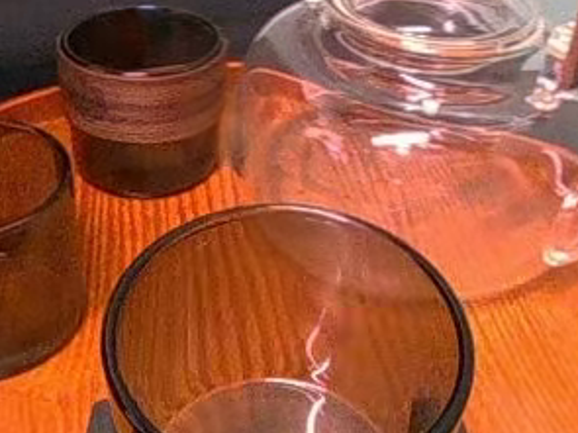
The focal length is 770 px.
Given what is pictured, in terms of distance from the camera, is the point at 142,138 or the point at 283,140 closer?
the point at 283,140

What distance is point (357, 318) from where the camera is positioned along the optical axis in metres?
0.188

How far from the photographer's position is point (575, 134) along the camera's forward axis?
253 millimetres

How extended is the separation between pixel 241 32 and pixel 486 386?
0.964 feet

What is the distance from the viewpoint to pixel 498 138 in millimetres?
247

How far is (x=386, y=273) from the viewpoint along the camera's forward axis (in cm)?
18.1

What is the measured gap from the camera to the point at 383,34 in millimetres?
252

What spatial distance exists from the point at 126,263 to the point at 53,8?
0.876 feet

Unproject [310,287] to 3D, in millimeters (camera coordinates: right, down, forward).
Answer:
(5, 17, 190)

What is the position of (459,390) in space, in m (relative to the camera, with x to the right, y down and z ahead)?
(0.034, 0.035, 0.158)

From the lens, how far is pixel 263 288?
0.189 metres

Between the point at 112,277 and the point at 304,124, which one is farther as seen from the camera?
the point at 112,277

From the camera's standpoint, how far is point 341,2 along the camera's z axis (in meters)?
0.268

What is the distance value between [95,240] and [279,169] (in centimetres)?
8.5

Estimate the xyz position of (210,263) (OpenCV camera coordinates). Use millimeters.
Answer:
(-19, 11, 182)

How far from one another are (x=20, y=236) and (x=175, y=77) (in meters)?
0.102

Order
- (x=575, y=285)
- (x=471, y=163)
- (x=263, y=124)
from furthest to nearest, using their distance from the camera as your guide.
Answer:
1. (x=575, y=285)
2. (x=263, y=124)
3. (x=471, y=163)

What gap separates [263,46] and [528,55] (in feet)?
0.313

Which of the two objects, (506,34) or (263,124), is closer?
(506,34)

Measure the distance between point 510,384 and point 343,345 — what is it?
0.089 meters

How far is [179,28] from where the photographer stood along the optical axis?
1.126 feet

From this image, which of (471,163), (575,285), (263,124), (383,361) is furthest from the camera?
(575,285)

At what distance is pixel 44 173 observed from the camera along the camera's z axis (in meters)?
0.260
